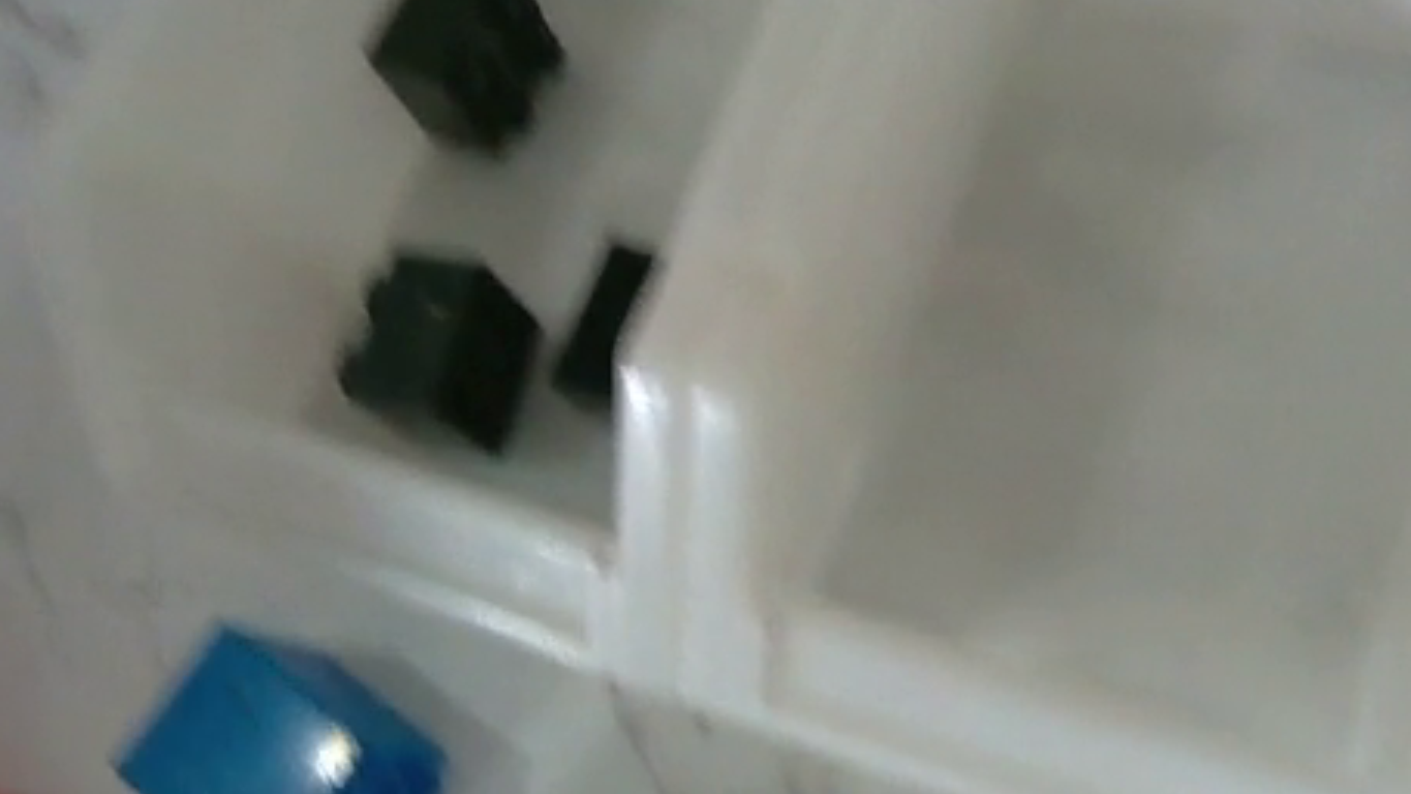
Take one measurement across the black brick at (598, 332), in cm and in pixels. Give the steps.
Physical size ≈ 3.2 cm
Edge pixels: (578, 400), (626, 246)
Size in pixels = √((626 - 578)² + (400 - 246)²) = 161 px
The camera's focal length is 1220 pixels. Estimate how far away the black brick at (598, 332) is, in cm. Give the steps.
Depth = focal length · physical size / size in pixels = 1220 · 3.2 / 161 = 24.2 cm
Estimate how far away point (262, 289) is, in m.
0.24
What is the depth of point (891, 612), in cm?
23.1
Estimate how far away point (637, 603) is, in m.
0.20
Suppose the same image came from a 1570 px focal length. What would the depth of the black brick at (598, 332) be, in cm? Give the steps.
Depth = focal length · physical size / size in pixels = 1570 · 3.2 / 161 = 31.2 cm
